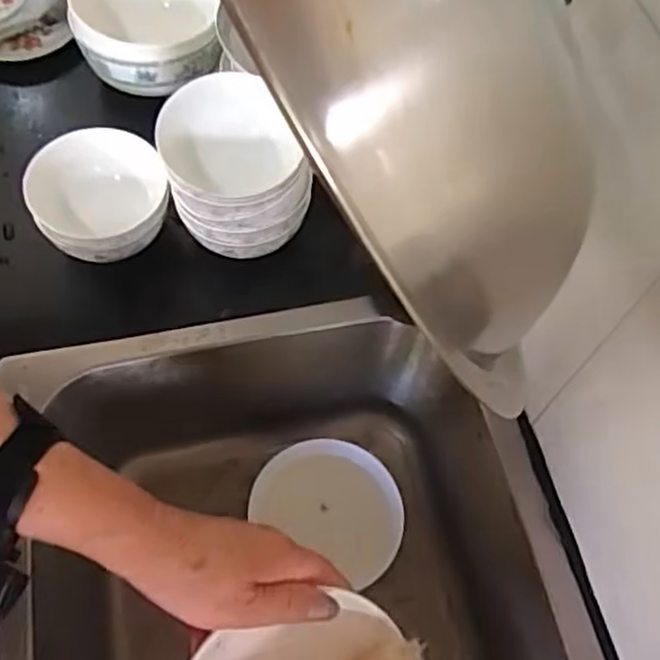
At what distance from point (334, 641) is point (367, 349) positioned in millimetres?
256

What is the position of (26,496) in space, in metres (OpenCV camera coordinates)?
(-0.159, 0.087, 0.364)

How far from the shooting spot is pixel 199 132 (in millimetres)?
554

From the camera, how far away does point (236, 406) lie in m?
0.700

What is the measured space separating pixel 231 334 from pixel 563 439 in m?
0.267

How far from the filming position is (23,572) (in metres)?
0.385

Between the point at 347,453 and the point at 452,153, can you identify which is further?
the point at 347,453

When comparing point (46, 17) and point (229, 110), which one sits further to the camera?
point (46, 17)

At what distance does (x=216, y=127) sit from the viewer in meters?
0.555

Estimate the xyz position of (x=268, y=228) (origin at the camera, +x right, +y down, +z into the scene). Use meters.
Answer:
(-0.049, -0.078, 0.542)

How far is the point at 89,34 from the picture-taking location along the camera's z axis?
619 mm

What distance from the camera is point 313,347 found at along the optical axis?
612mm

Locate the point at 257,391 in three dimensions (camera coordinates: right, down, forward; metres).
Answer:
(-0.072, 0.059, 0.685)

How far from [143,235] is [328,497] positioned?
0.322m

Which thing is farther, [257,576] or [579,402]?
[579,402]

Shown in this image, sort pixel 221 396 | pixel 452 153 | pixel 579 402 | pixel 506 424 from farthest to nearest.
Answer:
pixel 221 396 > pixel 506 424 > pixel 579 402 > pixel 452 153

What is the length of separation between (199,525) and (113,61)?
1.440 ft

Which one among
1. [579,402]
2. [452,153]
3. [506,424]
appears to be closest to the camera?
[452,153]

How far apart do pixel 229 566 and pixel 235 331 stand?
0.799 feet

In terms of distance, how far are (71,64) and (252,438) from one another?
0.423 metres

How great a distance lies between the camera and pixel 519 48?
193mm

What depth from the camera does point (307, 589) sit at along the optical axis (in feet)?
1.325

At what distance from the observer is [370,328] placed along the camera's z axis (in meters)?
0.599
